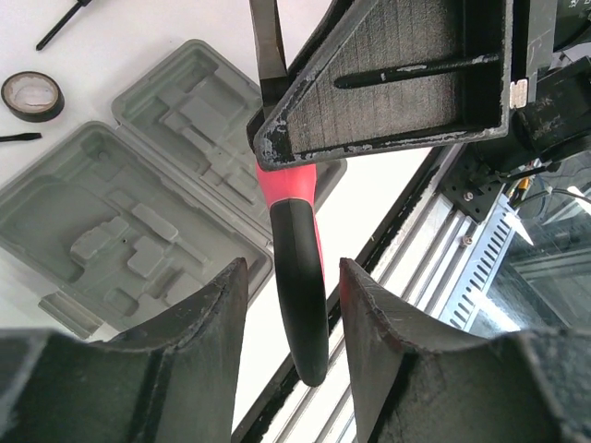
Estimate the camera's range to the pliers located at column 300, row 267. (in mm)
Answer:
124 millimeters
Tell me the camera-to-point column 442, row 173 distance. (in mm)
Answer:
439 millimeters
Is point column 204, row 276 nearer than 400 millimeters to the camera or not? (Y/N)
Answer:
Y
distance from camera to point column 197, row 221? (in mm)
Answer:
318 millimeters
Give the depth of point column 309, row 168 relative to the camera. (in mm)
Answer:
130 millimeters
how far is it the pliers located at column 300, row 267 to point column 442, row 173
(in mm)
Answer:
369 millimeters
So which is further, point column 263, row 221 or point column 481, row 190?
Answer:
Point column 481, row 190
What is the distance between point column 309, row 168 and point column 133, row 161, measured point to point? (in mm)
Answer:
236 millimeters
